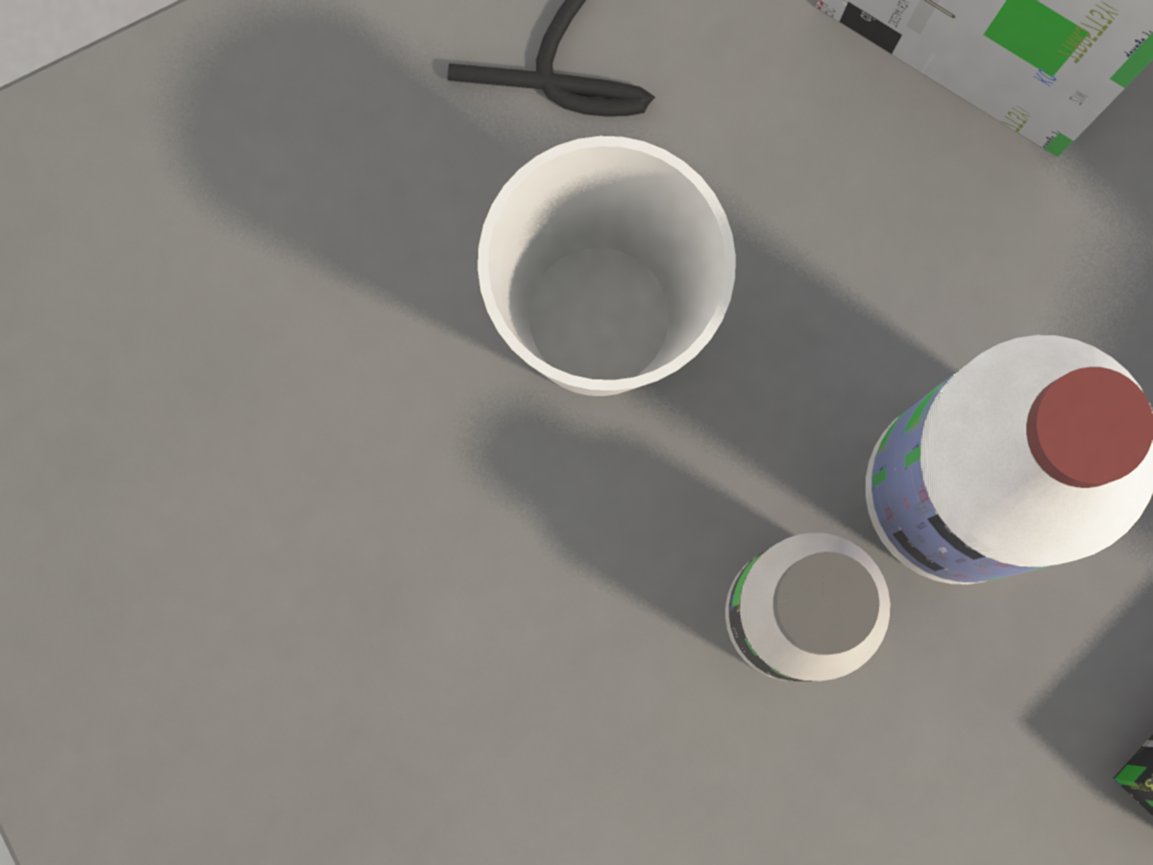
**distance from camera to the cup at column 606, row 264?**
~77.6 cm.

**How far is it from the cup at column 606, row 264 over to the spot at column 608, row 342?**
~2.7 cm.

**Compute the depth of the bottle at column 1014, row 463 in camera coordinates.**
~61.0 cm.

**what is distance between the spot at column 762, row 633 and the bottle at column 1014, row 463**
~11.5 cm.

**Is it more than 40 cm from the camera to the spot at column 608, row 342? Write 1 for yes and 0 for no.**
1

**Estimate depth: the spot at column 762, row 633.**
~69.3 cm.

**What is the distance between the spot at column 883, row 489 and the spot at column 537, row 265, measured point to point?**
~13.6 cm.

